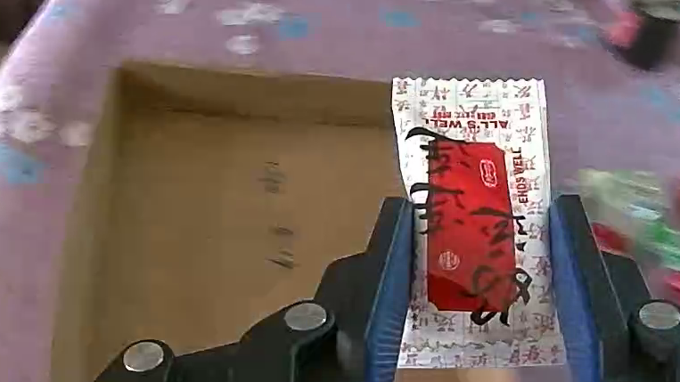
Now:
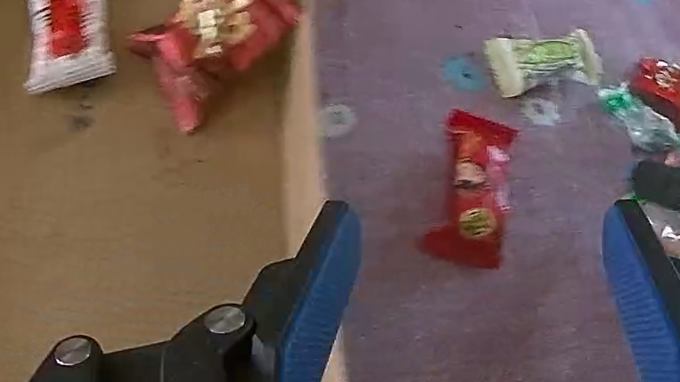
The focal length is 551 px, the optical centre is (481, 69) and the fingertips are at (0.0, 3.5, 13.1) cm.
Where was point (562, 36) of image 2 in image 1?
[627, 170]
